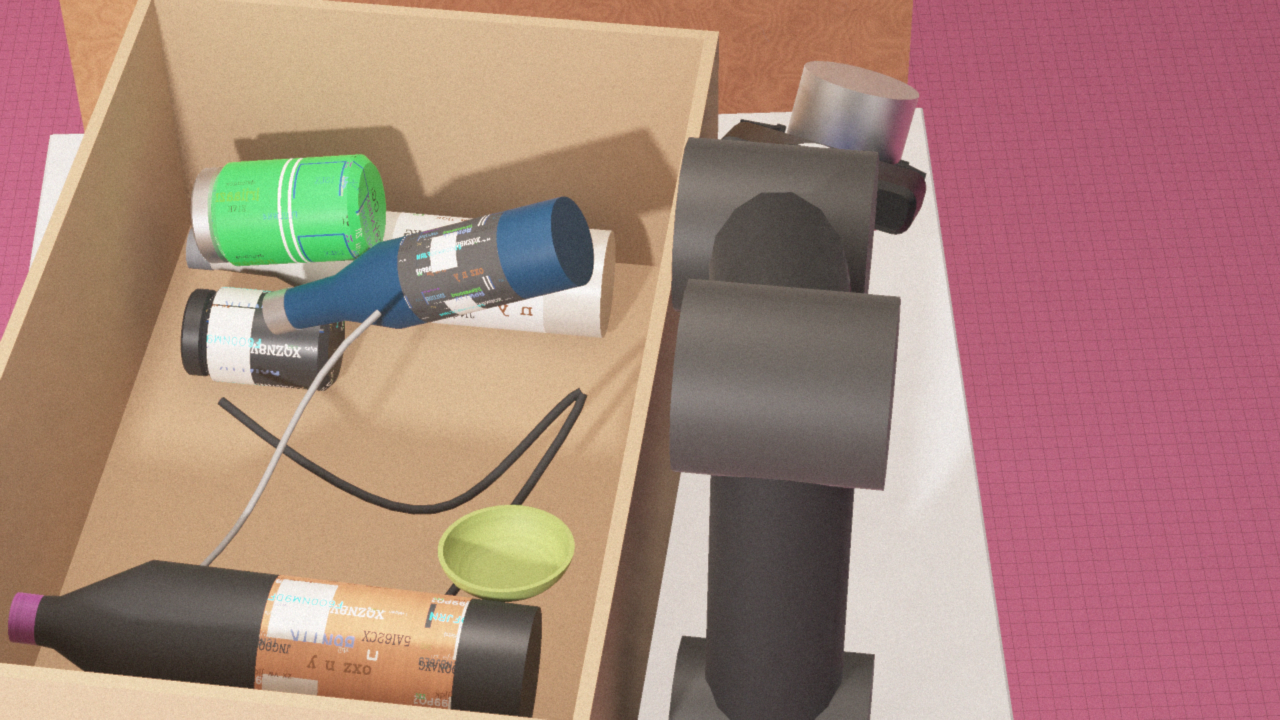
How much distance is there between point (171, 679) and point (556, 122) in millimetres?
544

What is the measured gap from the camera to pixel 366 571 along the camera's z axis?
2.003 metres

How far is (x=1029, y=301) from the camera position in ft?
10.001

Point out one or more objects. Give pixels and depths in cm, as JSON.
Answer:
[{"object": "bottle", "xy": [293, 637], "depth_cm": 175.1}]

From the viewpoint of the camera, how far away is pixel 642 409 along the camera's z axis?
180.4cm

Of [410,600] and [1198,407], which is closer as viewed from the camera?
[410,600]

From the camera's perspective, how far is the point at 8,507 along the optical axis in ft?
6.124

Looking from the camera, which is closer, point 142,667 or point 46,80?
point 142,667

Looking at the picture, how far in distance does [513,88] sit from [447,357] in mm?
197

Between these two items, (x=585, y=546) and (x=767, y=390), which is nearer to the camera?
(x=767, y=390)

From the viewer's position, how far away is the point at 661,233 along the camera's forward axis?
2178 mm

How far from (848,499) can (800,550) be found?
0.039 metres

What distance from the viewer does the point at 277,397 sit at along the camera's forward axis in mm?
2115

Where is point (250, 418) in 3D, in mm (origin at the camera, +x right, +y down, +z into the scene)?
(-258, 39, 2009)

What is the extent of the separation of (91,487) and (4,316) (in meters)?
1.052

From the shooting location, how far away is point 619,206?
2.165 m

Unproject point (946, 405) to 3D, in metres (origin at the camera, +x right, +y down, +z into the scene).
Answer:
(0.213, 0.032, 2.106)

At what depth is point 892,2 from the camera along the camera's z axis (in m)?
2.465
